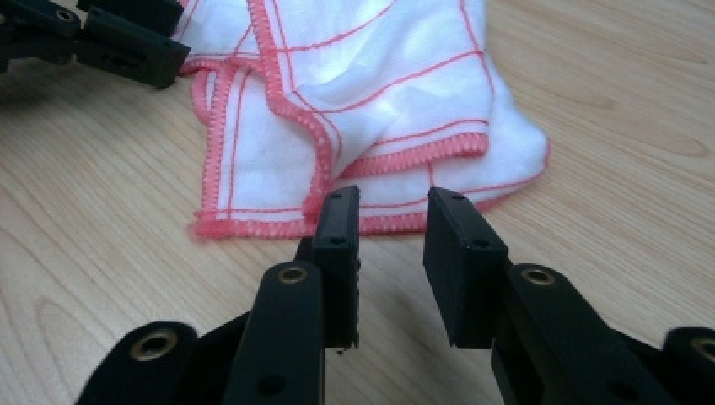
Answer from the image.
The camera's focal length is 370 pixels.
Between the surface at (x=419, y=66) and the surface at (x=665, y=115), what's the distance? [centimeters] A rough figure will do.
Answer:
12 centimetres
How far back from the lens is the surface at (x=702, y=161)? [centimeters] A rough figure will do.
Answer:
16 centimetres
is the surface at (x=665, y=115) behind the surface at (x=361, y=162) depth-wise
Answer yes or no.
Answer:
yes
